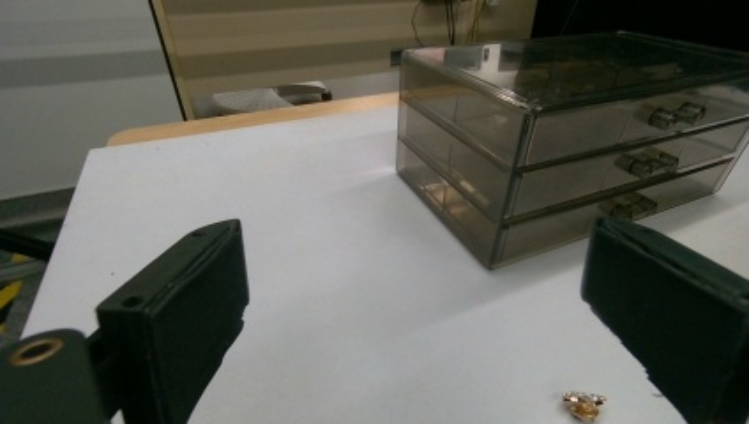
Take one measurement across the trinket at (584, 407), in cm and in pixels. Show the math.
Actual size: about 1.4 cm
Edges: (566, 407), (599, 407)
Size in the image = 599 - 566 = 33 px
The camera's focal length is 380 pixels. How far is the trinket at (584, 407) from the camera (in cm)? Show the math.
Distance from the camera = focal length * actual size / size in the image = 380 * 1.4 / 33 = 16.1 cm
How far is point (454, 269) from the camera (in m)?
0.240
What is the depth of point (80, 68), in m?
1.106
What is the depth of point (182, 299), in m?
0.067
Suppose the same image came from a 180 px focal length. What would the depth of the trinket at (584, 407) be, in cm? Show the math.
Distance from the camera = focal length * actual size / size in the image = 180 * 1.4 / 33 = 7.6 cm
